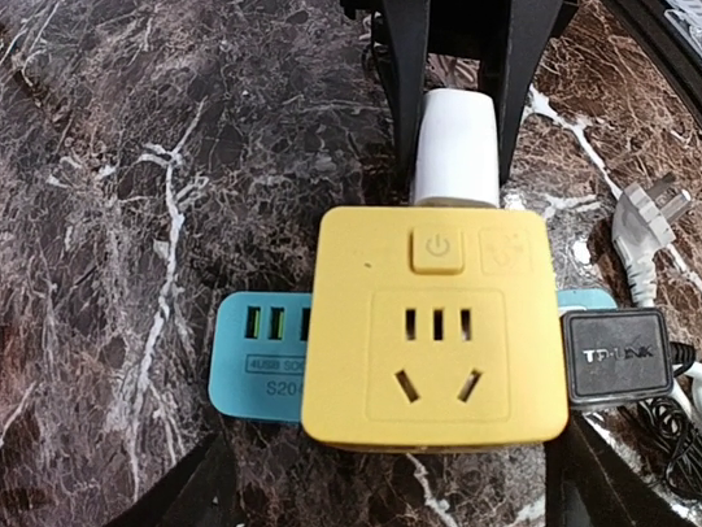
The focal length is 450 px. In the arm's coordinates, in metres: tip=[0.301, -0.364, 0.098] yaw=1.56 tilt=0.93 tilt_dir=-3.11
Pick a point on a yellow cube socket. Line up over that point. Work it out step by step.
Yellow cube socket: pixel (436, 355)
Going straight down, the gripper lands at: (371, 456)
Error right in the image ≈ 0.016 m
Error up in the image ≈ 0.022 m
Image right, in the arm's axes = (cos(yaw), sin(yaw)) = (cos(1.56), sin(1.56)) = (0.011, 1.000)
Image up, in the arm's axes = (-sin(yaw), cos(yaw)) = (-1.000, 0.011)
Move = error right * image right + error up * image up = 0.016 * (0.011, 1.000) + 0.022 * (-1.000, 0.011) = (-0.022, 0.016) m
Goal = tip + move = (0.301, -0.364) + (-0.022, 0.016) = (0.279, -0.348) m
Length of the move = sqrt((-0.022)^2 + 0.016^2) = 0.027 m
Lined up before moving (within 0.02 m)? 0.027 >= 0.02, so no
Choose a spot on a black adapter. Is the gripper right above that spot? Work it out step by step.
Black adapter: pixel (618, 351)
Going straight down, the gripper lands at: (371, 456)
Error right in the image ≈ 0.067 m
Error up in the image ≈ 0.022 m
Image right, in the arm's axes = (cos(yaw), sin(yaw)) = (cos(1.56), sin(1.56)) = (0.011, 1.000)
Image up, in the arm's axes = (-sin(yaw), cos(yaw)) = (-1.000, 0.011)
Move = error right * image right + error up * image up = 0.067 * (0.011, 1.000) + 0.022 * (-1.000, 0.011) = (-0.021, 0.067) m
Goal = tip + move = (0.301, -0.364) + (-0.021, 0.067) = (0.280, -0.297) m
Length of the move = sqrt((-0.021)^2 + 0.067^2) = 0.070 m
Lined up (within 0.02 m)? 0.070 >= 0.02, so no
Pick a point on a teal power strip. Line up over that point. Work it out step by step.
Teal power strip: pixel (257, 367)
Going straight down, the gripper lands at: (371, 456)
Error right in the image ≈ -0.044 m
Error up in the image ≈ 0.031 m
Image right, in the arm's axes = (cos(yaw), sin(yaw)) = (cos(1.56), sin(1.56)) = (0.011, 1.000)
Image up, in the arm's axes = (-sin(yaw), cos(yaw)) = (-1.000, 0.011)
Move = error right * image right + error up * image up = -0.044 * (0.011, 1.000) + 0.031 * (-1.000, 0.011) = (-0.031, -0.044) m
Goal = tip + move = (0.301, -0.364) + (-0.031, -0.044) = (0.270, -0.408) m
Length of the move = sqrt((-0.031)^2 + (-0.044)^2) = 0.054 m
Lined up before moving (within 0.02 m)? 0.054 >= 0.02, so no
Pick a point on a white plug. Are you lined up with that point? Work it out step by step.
White plug: pixel (644, 231)
Going straight down, the gripper lands at: (371, 456)
Error right in the image ≈ 0.121 m
Error up in the image ≈ 0.080 m
Image right, in the arm's axes = (cos(yaw), sin(yaw)) = (cos(1.56), sin(1.56)) = (0.011, 1.000)
Image up, in the arm's axes = (-sin(yaw), cos(yaw)) = (-1.000, 0.011)
Move = error right * image right + error up * image up = 0.121 * (0.011, 1.000) + 0.080 * (-1.000, 0.011) = (-0.079, 0.122) m
Goal = tip + move = (0.301, -0.364) + (-0.079, 0.122) = (0.222, -0.242) m
Length of the move = sqrt((-0.079)^2 + 0.122^2) = 0.145 m
Lined up (within 0.02 m)? 0.145 >= 0.02, so no
